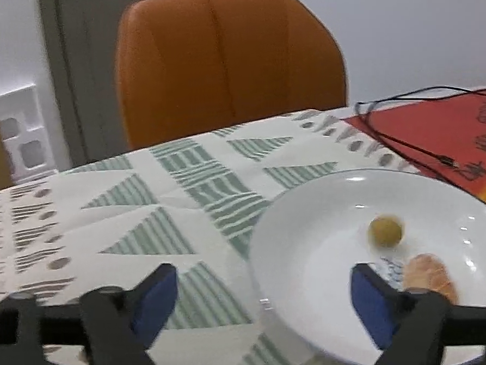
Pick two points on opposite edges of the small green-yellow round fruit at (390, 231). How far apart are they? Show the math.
Physical span ≈ 2.9 cm
Endpoints: (368, 231), (403, 231)
Apparent span = 403 − 368 = 35 px
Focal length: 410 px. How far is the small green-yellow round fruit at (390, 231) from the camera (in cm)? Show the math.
Distance from the camera = focal length × physical span / apparent span = 410 × 2.9 / 35 = 34.0 cm
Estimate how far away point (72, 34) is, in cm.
139.0
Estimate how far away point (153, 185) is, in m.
0.412
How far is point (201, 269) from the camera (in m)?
0.306
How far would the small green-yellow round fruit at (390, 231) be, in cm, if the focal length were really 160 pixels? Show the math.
Distance from the camera = focal length × physical span / apparent span = 160 × 2.9 / 35 = 13.3 cm
